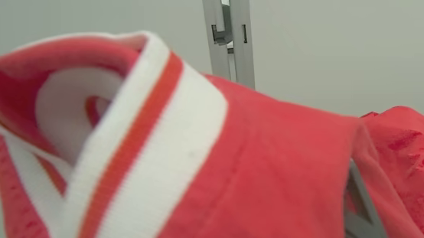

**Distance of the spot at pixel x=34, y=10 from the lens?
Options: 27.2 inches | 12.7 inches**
27.2 inches

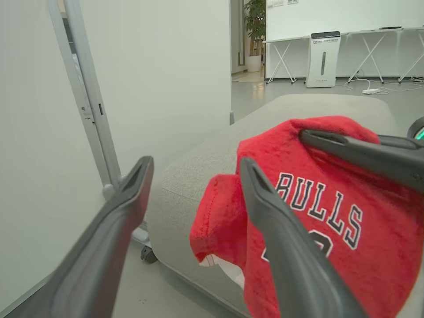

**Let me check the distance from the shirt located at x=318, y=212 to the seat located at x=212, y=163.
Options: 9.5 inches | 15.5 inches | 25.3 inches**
15.5 inches

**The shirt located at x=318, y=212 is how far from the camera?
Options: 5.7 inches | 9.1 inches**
5.7 inches

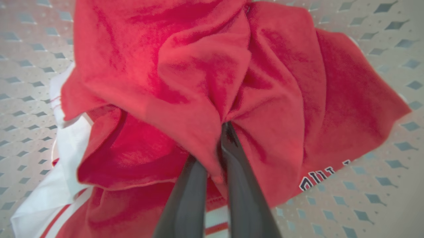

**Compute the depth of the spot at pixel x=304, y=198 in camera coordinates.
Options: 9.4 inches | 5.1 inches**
5.1 inches

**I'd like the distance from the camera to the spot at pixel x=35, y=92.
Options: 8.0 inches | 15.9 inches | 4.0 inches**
4.0 inches

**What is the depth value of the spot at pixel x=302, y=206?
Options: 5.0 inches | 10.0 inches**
5.0 inches

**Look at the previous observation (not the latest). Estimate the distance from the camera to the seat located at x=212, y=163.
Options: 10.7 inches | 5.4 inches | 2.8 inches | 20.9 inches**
20.9 inches

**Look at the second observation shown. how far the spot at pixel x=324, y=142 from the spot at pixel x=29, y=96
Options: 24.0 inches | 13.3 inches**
24.0 inches

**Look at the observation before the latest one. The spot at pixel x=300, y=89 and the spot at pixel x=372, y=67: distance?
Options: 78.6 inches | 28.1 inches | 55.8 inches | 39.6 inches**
39.6 inches

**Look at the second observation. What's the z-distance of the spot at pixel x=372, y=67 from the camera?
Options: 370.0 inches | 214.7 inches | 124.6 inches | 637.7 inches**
124.6 inches

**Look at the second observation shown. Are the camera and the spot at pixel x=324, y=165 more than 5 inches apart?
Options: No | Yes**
Yes

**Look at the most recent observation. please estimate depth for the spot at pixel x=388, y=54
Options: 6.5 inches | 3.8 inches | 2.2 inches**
3.8 inches

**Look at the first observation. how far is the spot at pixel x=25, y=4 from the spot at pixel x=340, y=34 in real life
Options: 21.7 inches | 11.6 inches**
21.7 inches

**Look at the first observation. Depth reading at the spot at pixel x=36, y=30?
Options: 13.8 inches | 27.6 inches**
27.6 inches

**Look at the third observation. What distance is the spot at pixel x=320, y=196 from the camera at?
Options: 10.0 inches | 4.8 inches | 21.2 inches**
4.8 inches

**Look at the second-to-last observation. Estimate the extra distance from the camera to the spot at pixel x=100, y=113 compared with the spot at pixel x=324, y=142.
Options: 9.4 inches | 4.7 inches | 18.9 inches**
18.9 inches

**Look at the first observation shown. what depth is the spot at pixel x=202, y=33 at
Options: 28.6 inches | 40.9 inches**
28.6 inches

